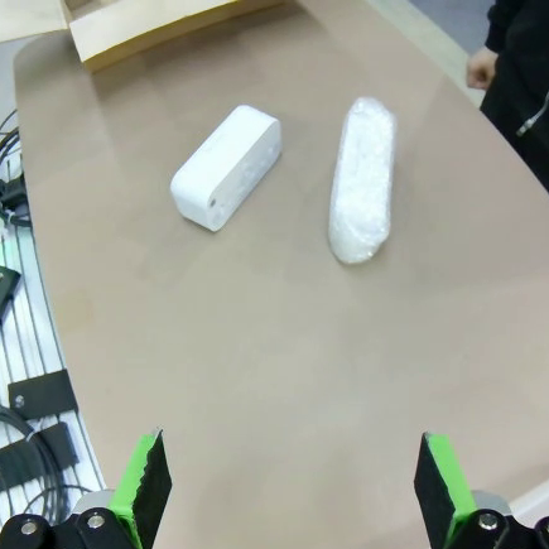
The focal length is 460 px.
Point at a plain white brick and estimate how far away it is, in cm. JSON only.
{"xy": [227, 167], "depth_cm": 43.7}
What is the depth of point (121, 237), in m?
0.50
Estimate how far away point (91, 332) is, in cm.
46.2
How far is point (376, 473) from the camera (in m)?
0.40
